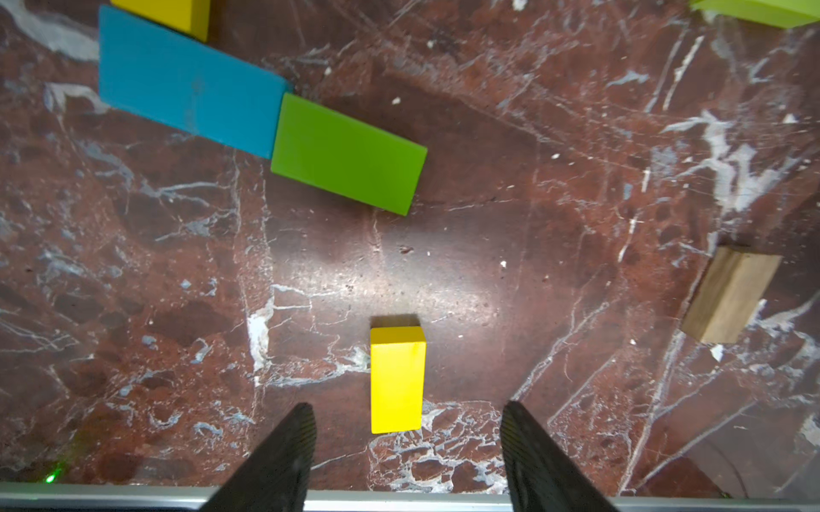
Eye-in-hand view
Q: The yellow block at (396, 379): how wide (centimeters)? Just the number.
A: 2.9
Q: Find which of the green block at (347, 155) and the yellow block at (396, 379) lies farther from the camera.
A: yellow block
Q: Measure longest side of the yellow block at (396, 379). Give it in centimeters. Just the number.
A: 6.2
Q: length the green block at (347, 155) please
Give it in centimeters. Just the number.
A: 6.0
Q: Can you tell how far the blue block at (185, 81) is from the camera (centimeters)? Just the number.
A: 10.6
